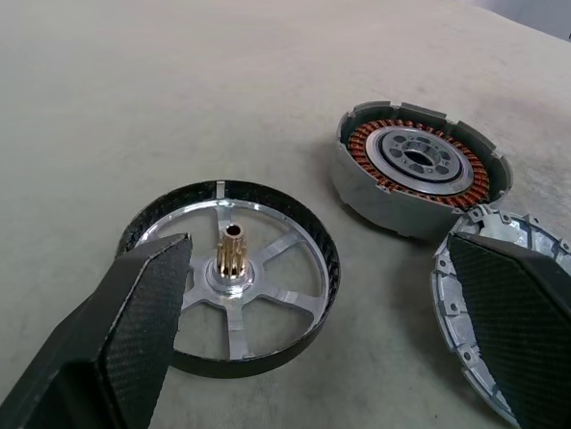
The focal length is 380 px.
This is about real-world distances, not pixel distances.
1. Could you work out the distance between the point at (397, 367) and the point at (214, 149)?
14.6 cm.
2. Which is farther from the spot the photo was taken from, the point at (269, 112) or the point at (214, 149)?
The point at (269, 112).
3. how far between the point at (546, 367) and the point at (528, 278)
1.5 cm.
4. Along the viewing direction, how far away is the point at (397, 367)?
14.1 cm.
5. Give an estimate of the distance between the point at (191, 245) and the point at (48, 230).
9.7 cm.
